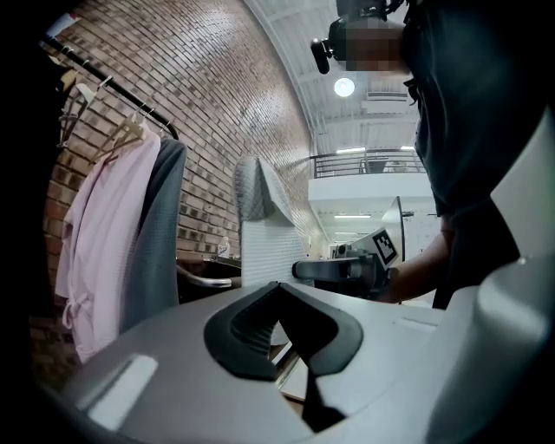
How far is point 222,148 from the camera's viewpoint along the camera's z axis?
0.83 m

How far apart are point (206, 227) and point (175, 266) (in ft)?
1.95

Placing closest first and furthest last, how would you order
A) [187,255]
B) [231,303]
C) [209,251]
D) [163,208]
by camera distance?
[231,303], [163,208], [187,255], [209,251]

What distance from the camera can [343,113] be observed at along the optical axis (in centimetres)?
348.9

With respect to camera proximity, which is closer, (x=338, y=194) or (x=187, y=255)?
(x=187, y=255)

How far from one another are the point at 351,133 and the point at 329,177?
8.717 ft

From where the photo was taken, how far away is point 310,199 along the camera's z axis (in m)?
3.29

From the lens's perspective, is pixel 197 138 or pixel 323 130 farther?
pixel 323 130

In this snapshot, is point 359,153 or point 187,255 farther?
point 359,153

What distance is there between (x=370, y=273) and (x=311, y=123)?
5.19 m

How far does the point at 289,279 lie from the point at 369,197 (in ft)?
10.94

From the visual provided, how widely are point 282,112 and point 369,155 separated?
277.8 cm

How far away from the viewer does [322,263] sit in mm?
180

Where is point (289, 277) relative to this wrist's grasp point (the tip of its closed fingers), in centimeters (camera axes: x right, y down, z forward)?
(0.9, 2.7, 6.5)

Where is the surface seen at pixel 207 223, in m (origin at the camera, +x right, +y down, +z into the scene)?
(-0.424, 0.019, 0.742)

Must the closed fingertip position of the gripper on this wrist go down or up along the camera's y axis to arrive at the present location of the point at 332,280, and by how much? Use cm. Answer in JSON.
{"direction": "down", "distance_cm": 3.6}

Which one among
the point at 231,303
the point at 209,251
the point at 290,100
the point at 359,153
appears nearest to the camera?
the point at 231,303

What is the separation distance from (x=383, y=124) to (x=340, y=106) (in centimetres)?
172.2

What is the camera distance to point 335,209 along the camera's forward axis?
3792mm

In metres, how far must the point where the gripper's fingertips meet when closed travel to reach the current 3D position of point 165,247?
0.21

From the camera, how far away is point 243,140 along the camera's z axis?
1.03 m

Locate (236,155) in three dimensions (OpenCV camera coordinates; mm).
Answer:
(-328, -517, 960)

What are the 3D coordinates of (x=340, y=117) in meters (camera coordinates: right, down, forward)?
(2.232, -3.652, 3.680)

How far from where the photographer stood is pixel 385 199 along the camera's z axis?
2.60 metres

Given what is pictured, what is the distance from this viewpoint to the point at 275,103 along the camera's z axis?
1630 mm

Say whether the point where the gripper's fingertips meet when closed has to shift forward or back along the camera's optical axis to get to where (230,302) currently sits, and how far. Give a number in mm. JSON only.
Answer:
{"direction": "back", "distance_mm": 37}

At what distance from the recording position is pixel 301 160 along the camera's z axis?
9.138ft
